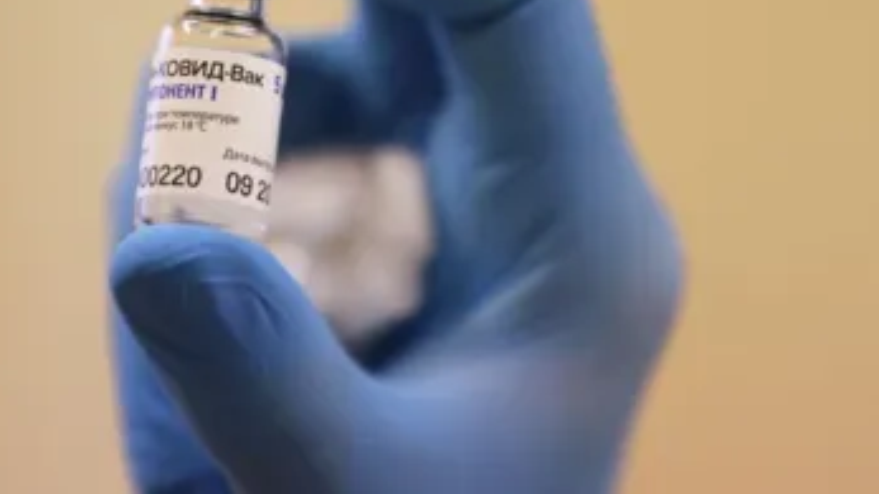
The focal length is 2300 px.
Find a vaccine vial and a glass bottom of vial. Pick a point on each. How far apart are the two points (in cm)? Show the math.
Vaccine vial: at (216, 89), depth ≈ 27.4 cm
Glass bottom of vial: at (203, 214), depth ≈ 27.3 cm
Offset in the image plane ≈ 1.5 cm
Depth offset = 27.4 - 27.3 = 0.1 cm
Straight-line distance = √(offset in the image plane² + depth offset²) = √(1.5² + 0.1²) = 1.5 cm
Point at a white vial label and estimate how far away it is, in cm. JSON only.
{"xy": [211, 127], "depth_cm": 27.3}
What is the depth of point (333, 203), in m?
0.335
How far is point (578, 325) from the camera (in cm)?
31.1
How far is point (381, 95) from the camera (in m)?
0.340
